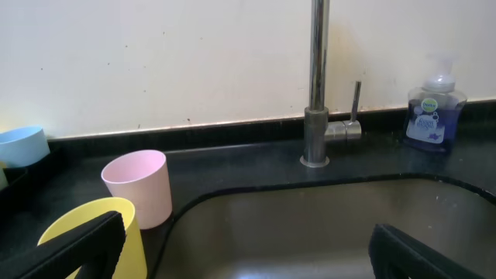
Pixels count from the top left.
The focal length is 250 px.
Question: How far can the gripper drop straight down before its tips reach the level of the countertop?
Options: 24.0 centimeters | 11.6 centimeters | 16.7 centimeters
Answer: 16.7 centimeters

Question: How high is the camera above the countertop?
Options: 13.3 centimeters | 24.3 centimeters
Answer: 24.3 centimeters

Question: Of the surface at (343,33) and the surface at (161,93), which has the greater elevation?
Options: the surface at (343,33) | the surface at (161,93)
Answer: the surface at (343,33)

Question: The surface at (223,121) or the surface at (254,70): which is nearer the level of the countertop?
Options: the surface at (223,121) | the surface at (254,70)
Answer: the surface at (223,121)

